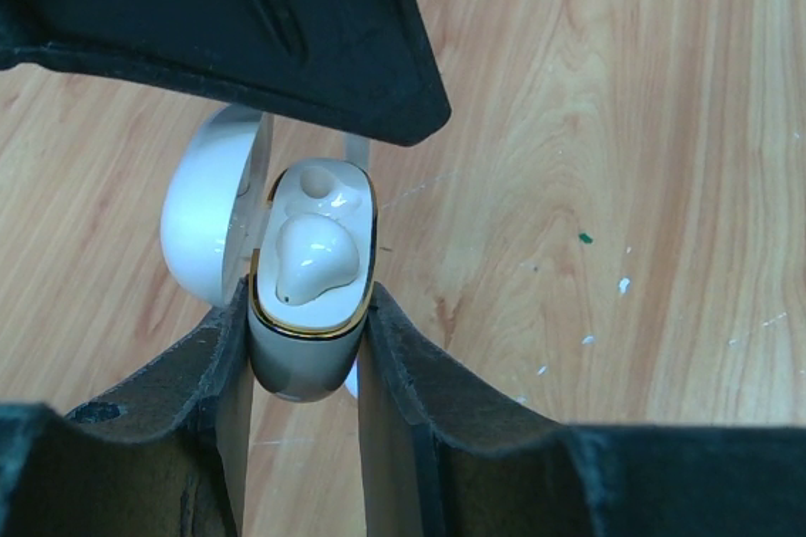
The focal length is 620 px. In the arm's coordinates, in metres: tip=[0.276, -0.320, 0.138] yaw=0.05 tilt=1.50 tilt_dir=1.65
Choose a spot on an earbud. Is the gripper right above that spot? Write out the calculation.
Earbud: at (316, 245)
Spot straight below the gripper: (310, 290)
Error right in the picture: about 0.019 m
Error up in the picture: about -0.014 m (measured parallel to the ground, though from here the point appears above the landing spot)
Picture right, in the arm's axes = (cos(yaw), sin(yaw)) = (cos(0.05), sin(0.05)) = (0.999, 0.050)
Picture up, in the arm's axes = (-sin(yaw), cos(yaw)) = (-0.050, 0.999)
Move = error right * picture right + error up * picture up = 0.019 * (0.999, 0.050) + (-0.014) * (-0.050, 0.999) = (0.020, -0.013) m
Goal = tip + move = (0.276, -0.320) + (0.020, -0.013) = (0.296, -0.333) m
Distance to move = sqrt(0.020^2 + (-0.013)^2) = 0.024 m
Lined up (within 0.02 m)? 0.024 >= 0.02, so no
